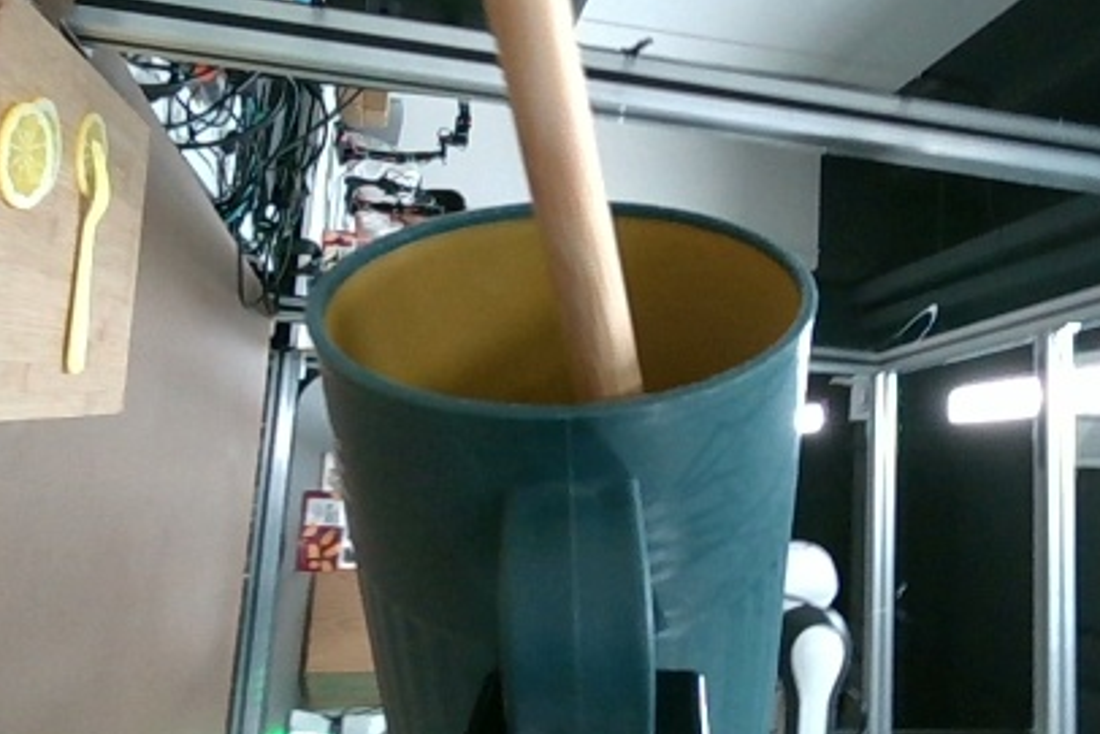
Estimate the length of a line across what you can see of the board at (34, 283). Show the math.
Real size ~ 23.6 cm
Opposite edges: (20, 418), (62, 36)
Size in pixels = sqrt((62 - 20)**2 + (418 - 36)**2) = 384 px
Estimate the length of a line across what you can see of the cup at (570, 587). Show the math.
Real size ~ 6.5 cm
Opposite edges: (361, 587), (781, 587)
Size in pixels = 781 - 361 = 420 px
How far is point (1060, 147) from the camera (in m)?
0.870
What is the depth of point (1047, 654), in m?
1.440
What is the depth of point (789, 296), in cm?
17.7
